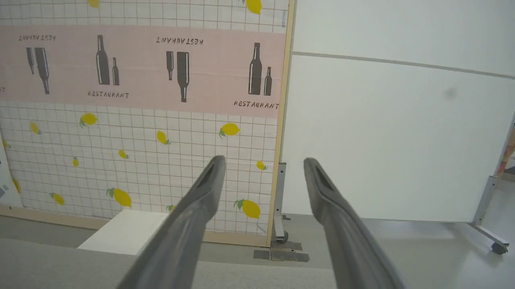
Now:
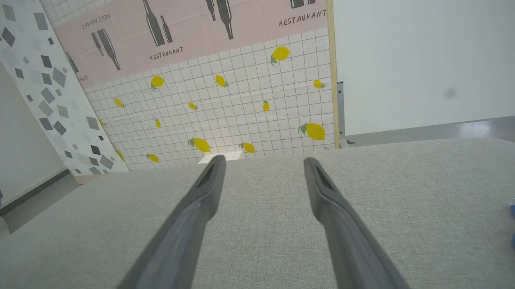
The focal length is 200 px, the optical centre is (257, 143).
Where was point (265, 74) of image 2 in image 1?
[211, 143]
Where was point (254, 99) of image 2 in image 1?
[194, 164]
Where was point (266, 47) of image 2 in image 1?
[217, 119]
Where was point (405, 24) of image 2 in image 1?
[343, 128]
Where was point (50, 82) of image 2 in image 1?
out of view
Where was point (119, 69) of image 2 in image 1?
[47, 93]
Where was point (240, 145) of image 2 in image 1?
[168, 207]
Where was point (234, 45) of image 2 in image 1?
[185, 108]
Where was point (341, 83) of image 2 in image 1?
[284, 164]
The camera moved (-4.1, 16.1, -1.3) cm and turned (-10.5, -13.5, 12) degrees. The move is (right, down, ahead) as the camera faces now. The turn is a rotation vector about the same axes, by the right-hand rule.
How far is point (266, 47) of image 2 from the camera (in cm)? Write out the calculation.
In image 1: (217, 119)
Lens distortion: small
With the camera's turn undone = (217, 119) rotated by (10.5, 13.5, -12) degrees = (256, 86)
Parallax in y = 86 - 47 = 39 px
Pixels from centre = 86 - 143 = -57 px
Depth = (focal length * move down - pixels from centre * move ahead) / parallax = (200 * 16.1 - (-57) * (-1.3)) / 39 = (3220 - 74.1) / 39 = 3145.9 / 39 = 80.7 cm
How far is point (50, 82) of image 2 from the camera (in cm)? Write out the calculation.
In image 1: out of view, so can't triangulate
Depth ≈ 106.9 cm
